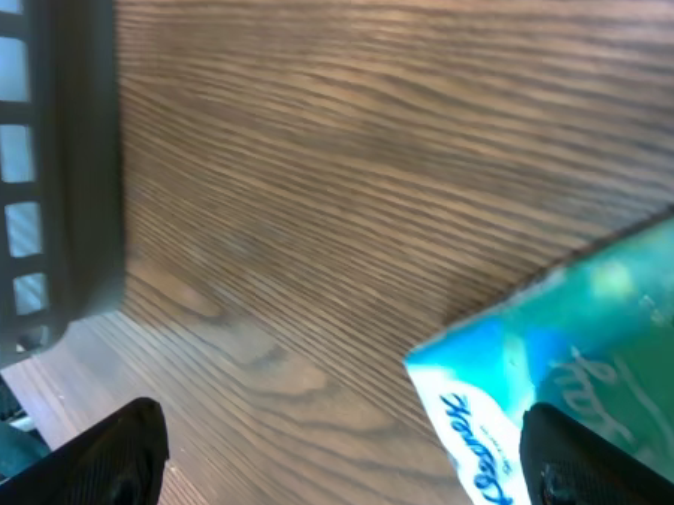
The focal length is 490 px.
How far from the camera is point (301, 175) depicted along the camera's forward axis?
175mm

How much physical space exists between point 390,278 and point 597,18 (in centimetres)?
8.8

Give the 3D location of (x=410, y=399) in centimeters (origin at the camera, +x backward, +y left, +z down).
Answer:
(-15.8, -2.4, 4.8)

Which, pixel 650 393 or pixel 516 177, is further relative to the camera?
pixel 516 177

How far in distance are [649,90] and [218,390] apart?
0.210 m

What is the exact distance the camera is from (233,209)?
20.5 cm

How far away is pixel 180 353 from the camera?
0.258m

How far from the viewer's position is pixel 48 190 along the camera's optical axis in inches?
9.29

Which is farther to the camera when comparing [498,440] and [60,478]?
[498,440]

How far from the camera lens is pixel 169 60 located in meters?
0.219

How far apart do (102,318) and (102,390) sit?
0.058 m

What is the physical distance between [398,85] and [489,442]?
3.89 inches

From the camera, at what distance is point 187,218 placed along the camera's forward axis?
0.756ft

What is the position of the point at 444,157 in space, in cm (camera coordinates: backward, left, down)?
(-13.5, -3.0, -2.7)

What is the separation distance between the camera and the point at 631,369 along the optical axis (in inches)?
3.34

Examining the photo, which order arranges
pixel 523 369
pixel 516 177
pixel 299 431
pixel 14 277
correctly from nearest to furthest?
1. pixel 523 369
2. pixel 516 177
3. pixel 299 431
4. pixel 14 277

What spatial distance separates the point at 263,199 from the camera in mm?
191

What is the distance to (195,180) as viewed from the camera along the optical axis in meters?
0.221

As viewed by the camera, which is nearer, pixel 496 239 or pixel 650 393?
pixel 650 393

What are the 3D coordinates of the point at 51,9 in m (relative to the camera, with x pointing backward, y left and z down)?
(-0.218, 0.129, -0.110)

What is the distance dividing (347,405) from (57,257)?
0.560ft

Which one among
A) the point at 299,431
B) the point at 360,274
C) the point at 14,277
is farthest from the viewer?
the point at 14,277

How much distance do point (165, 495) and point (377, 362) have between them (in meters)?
0.214
